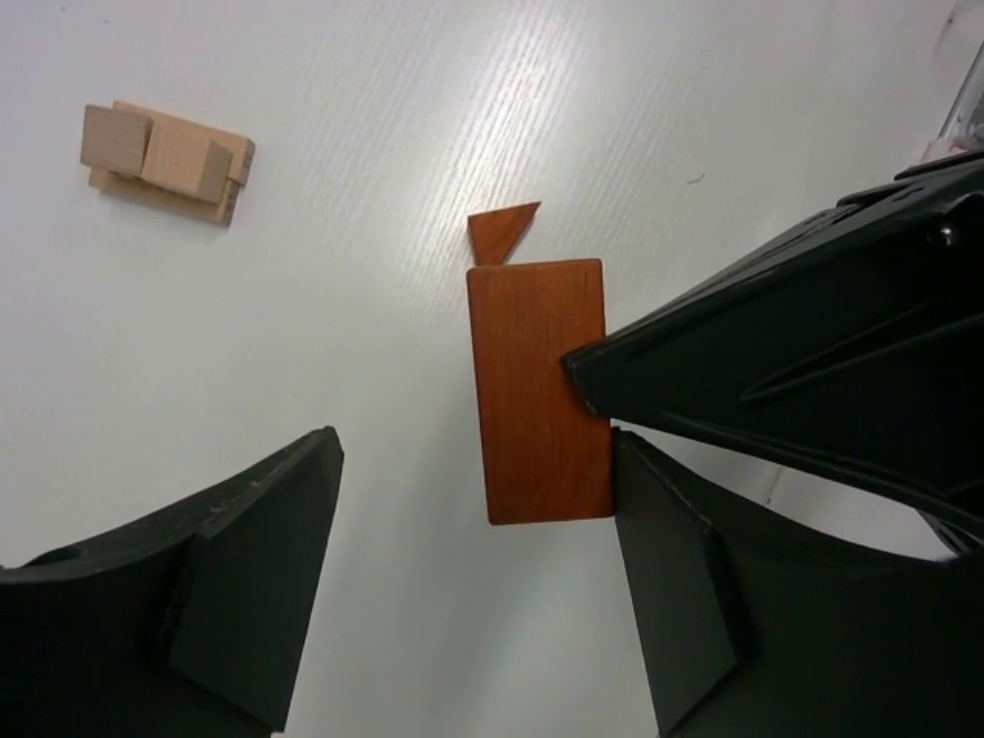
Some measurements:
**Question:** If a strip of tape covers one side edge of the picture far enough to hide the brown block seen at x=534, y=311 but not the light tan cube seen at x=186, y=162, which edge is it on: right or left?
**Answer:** right

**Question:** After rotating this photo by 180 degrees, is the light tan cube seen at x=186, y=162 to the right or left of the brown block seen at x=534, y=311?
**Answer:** right

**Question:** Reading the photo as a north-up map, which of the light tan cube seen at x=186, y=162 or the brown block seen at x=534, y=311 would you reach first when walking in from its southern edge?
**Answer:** the brown block

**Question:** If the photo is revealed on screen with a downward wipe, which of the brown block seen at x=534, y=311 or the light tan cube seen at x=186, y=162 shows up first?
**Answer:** the light tan cube

